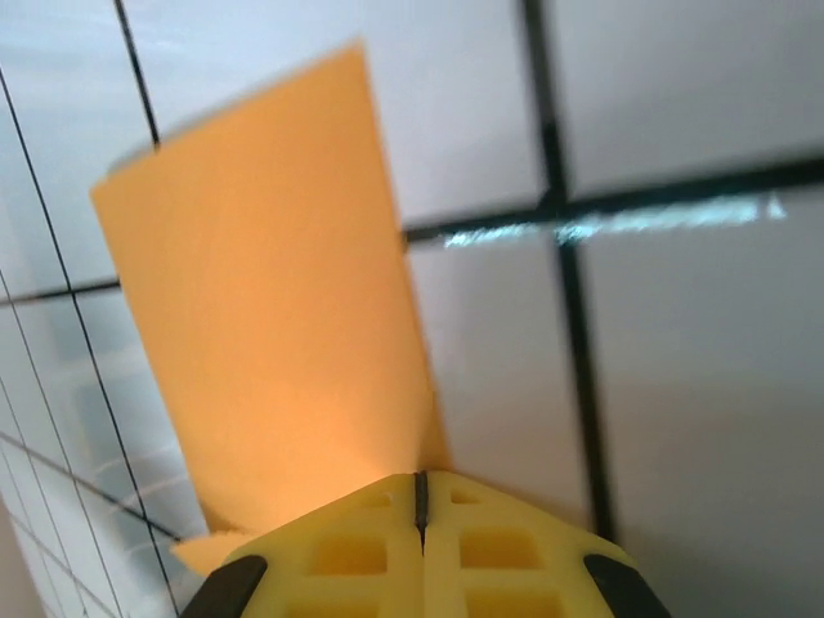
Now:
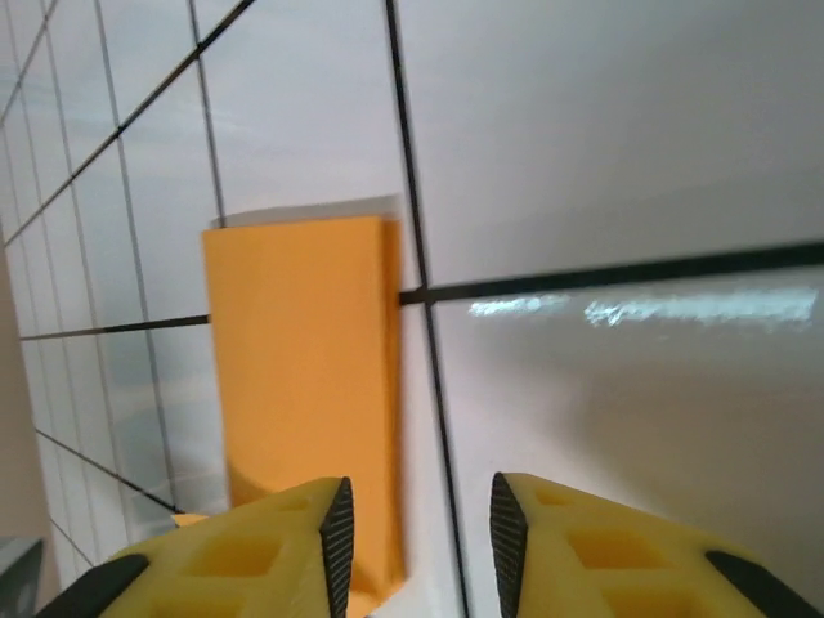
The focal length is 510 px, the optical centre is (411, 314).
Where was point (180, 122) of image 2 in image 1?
out of view
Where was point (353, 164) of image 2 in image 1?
out of view
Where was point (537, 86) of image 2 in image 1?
out of view
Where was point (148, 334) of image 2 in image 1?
[75, 299]
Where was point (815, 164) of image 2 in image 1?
out of view
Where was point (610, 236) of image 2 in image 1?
out of view
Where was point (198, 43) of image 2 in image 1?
out of view
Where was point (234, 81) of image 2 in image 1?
out of view
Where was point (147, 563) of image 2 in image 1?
on the gripper
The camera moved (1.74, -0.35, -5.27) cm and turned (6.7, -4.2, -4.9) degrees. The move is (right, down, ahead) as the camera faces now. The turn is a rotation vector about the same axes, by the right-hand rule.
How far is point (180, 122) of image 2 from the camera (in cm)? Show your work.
Match in image 1: out of view, so can't triangulate
Estimated depth ~ 20.6 cm
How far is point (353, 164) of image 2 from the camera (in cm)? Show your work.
Match in image 1: out of view, so can't triangulate
Estimated depth ~ 13.6 cm
